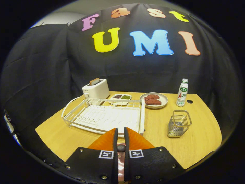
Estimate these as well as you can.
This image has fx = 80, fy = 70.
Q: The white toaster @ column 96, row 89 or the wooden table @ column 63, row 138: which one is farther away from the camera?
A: The more distant is the white toaster.
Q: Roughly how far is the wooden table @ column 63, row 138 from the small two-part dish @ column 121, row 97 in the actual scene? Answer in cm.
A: Best guess: 50.8 centimeters.
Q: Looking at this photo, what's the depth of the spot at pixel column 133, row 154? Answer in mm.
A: The depth is 57 millimeters.
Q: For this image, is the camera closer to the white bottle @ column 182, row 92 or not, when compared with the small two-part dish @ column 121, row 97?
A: Yes.
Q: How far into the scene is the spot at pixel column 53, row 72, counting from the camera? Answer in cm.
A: The spot at pixel column 53, row 72 sits about 65.4 centimeters away.
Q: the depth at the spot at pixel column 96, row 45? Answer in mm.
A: 667 millimeters.
